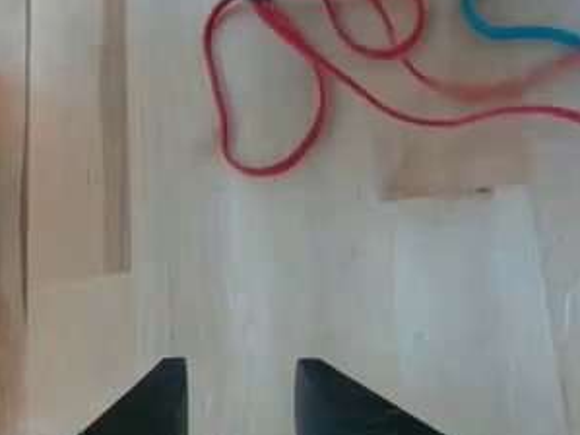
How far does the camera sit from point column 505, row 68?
Its depth is about 8.5 in.
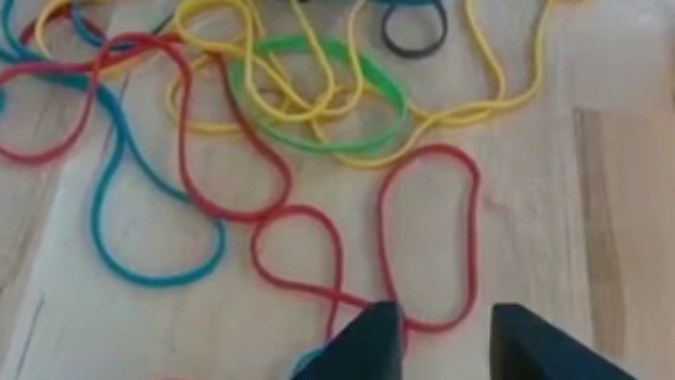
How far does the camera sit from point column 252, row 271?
Its depth is about 9.3 in.
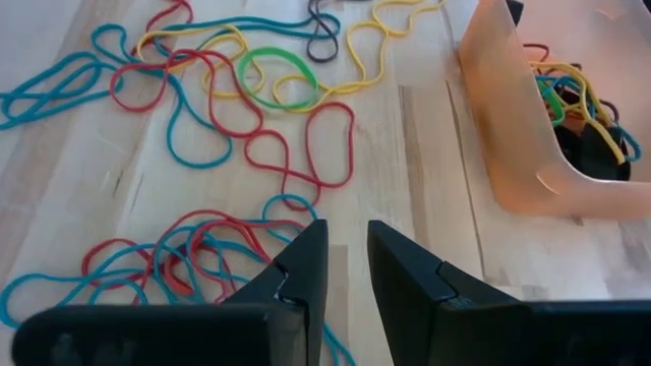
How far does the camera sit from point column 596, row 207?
Its depth is about 8.2 in.
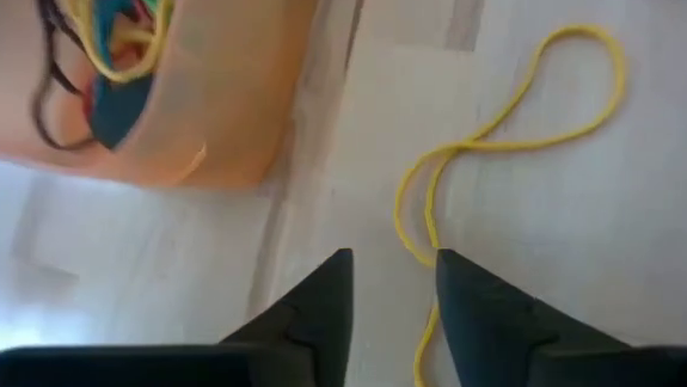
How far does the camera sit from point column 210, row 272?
Its depth is about 5.6 in.
